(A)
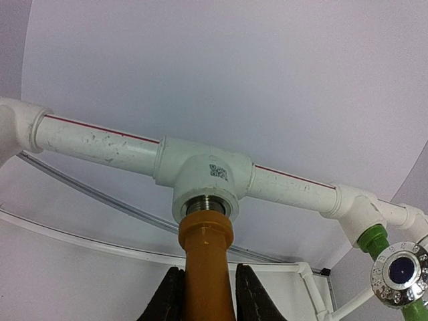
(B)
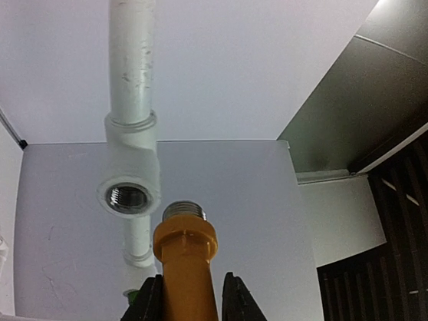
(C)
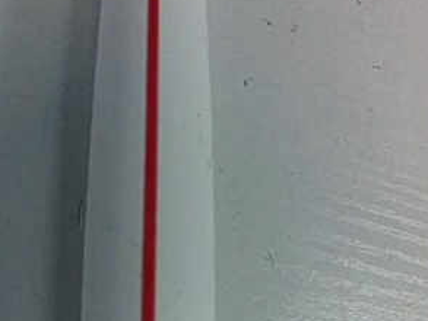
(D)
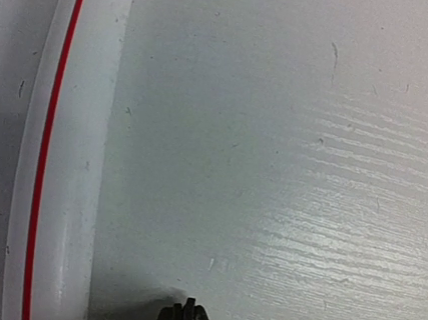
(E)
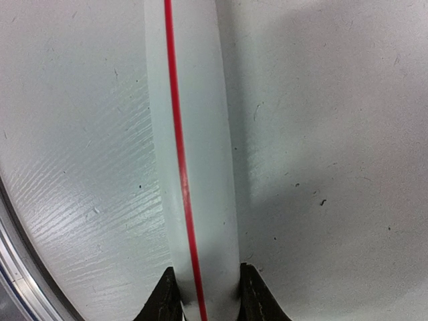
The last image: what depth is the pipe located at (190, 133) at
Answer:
7.6 cm
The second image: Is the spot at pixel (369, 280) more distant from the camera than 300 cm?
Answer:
No
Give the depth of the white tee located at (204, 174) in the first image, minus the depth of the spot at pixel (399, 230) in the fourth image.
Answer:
2.4 cm
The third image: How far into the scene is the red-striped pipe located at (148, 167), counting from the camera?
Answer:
10.8 cm
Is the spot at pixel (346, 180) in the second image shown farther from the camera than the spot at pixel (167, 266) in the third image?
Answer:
Yes
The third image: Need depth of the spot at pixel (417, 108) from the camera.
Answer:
13.2 cm
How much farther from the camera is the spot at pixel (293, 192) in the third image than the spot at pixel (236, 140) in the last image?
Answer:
2.5 cm
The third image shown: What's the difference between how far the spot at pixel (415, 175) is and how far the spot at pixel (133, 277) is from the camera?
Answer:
2.6 cm
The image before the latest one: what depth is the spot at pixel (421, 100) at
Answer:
11.5 cm
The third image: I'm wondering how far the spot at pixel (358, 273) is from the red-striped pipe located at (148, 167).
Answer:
5.5 cm
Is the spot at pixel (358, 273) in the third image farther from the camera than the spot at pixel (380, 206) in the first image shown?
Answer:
No
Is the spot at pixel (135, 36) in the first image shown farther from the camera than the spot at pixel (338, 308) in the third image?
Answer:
Yes
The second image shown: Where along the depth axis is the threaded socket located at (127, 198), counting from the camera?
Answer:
15.6 cm
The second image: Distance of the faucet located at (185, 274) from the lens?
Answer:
8.8 cm
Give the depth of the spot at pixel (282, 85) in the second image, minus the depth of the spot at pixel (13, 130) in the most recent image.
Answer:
58.9 cm
